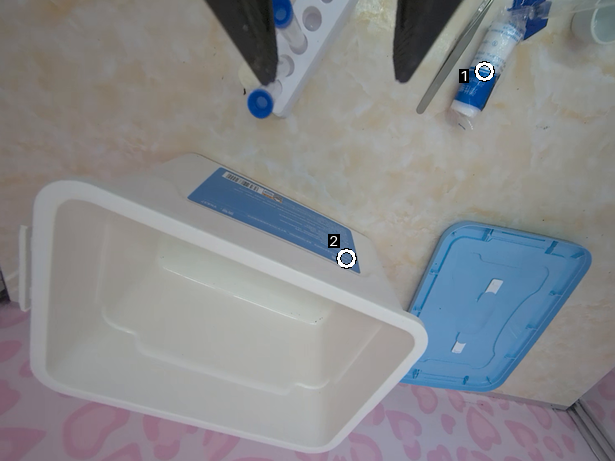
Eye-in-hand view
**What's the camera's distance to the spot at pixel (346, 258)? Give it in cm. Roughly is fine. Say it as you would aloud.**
Thirty centimetres

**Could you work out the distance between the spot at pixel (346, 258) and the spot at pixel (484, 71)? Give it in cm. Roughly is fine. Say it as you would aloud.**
Twenty-three centimetres

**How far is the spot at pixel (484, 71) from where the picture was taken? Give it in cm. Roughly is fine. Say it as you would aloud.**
Twenty-seven centimetres

